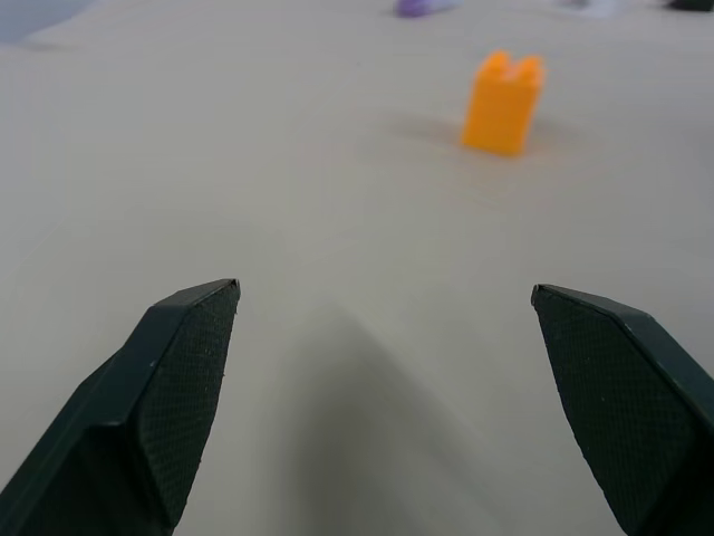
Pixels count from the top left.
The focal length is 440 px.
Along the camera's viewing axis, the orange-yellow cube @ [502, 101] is 22.1cm out.
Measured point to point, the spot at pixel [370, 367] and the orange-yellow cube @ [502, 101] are 15.9cm apart.
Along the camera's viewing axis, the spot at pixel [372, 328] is 14.7cm out.
